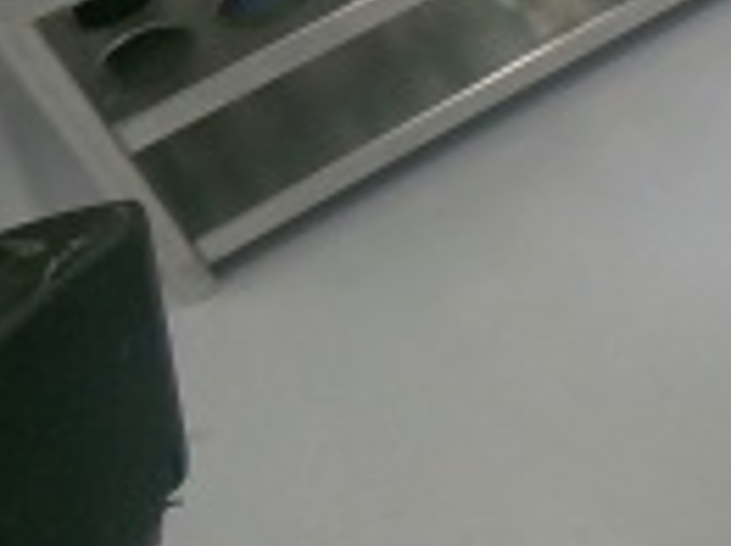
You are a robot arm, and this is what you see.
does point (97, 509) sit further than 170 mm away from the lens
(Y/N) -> N
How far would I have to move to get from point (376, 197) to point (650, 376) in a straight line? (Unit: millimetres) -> 76 mm
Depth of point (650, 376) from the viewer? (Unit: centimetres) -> 20.1 cm
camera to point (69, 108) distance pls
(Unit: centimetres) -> 21.8 cm
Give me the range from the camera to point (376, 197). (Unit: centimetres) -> 25.2 cm
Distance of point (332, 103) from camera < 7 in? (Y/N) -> N
